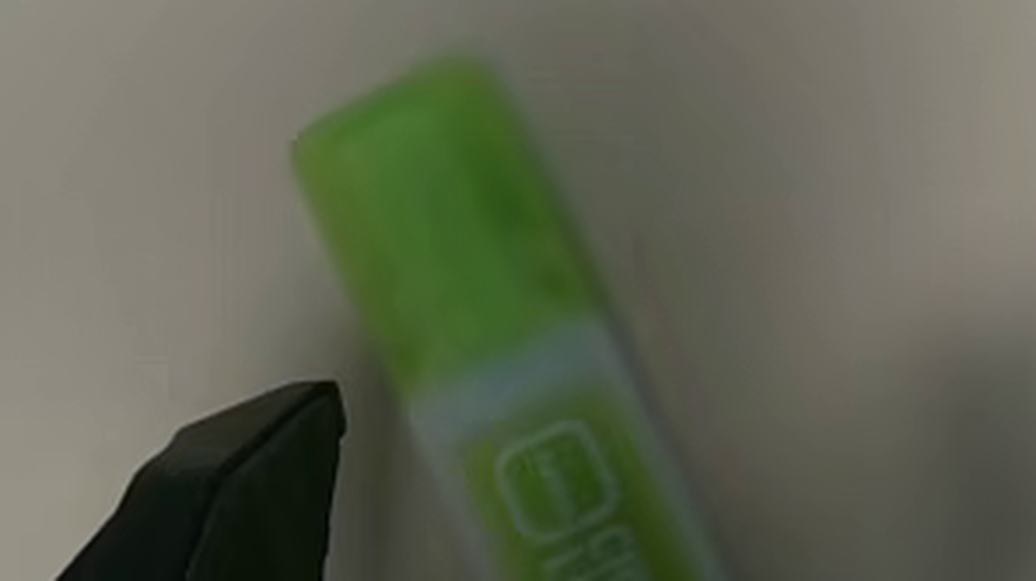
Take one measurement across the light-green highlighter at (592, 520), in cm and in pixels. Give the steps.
Real size ~ 2.4 cm
Opposite edges: (489, 568), (680, 481)
Apparent size = sqrt((680 - 489)**2 + (568 - 481)**2) = 210 px
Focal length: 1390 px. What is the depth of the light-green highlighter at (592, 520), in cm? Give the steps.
Distance = focal length * real size / apparent size = 1390 * 2.4 / 210 = 15.9 cm
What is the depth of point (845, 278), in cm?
16.4
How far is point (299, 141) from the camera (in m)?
0.169
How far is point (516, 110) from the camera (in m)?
0.169
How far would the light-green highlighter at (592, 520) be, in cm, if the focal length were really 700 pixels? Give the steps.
Distance = focal length * real size / apparent size = 700 * 2.4 / 210 = 8.0 cm
